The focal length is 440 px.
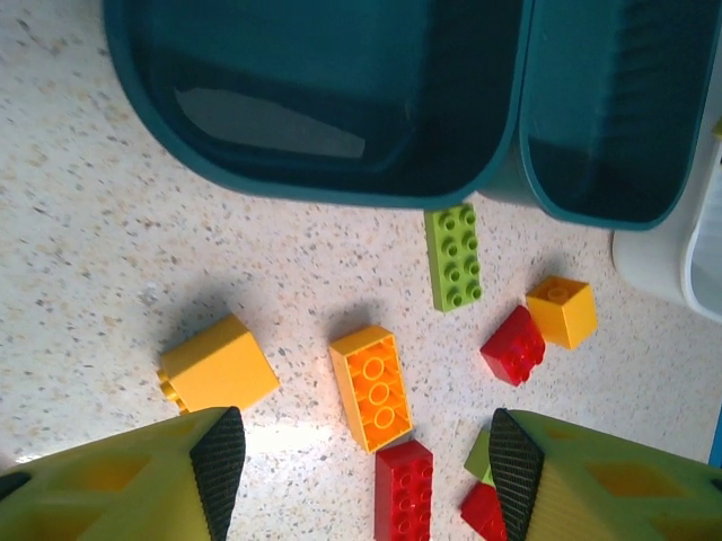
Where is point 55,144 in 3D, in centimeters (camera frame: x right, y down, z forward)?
(-12.1, -5.0, 17.2)

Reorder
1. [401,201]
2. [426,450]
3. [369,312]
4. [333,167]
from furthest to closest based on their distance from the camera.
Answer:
[426,450]
[369,312]
[333,167]
[401,201]

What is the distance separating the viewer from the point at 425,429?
0.968 feet

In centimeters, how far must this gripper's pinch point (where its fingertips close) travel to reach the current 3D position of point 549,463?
3.8

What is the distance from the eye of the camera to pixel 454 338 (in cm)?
29.4

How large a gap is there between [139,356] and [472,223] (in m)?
0.194

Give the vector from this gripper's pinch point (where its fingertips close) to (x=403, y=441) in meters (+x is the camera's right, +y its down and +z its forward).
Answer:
(0.026, 0.078, 0.193)

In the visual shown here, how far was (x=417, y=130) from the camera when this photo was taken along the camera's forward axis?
242mm

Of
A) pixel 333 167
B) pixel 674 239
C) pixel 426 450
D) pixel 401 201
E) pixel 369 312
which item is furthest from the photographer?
pixel 674 239

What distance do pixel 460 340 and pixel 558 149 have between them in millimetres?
153

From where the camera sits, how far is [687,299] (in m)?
0.312

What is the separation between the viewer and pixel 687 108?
0.929 ft

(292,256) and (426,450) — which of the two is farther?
(426,450)

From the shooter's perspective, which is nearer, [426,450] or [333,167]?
[333,167]

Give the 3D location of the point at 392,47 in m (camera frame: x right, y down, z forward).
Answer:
(0.017, -0.119, 0.233)

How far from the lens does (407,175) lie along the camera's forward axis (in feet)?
0.736

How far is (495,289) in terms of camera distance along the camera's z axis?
306 mm

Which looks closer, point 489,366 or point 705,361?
point 489,366

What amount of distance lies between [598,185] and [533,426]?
0.298 metres

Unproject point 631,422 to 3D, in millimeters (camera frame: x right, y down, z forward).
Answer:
(268, 151, 430)

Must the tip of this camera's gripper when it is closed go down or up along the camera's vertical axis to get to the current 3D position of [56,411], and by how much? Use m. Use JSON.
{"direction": "down", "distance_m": 0.027}

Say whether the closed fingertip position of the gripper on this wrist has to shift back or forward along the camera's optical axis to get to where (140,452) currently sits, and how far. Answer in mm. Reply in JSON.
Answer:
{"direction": "back", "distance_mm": 24}

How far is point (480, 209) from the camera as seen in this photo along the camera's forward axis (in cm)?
28.7

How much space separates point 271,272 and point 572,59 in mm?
256

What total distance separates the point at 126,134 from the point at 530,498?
0.633 feet

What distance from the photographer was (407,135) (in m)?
0.243

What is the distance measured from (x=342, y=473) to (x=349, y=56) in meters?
0.237
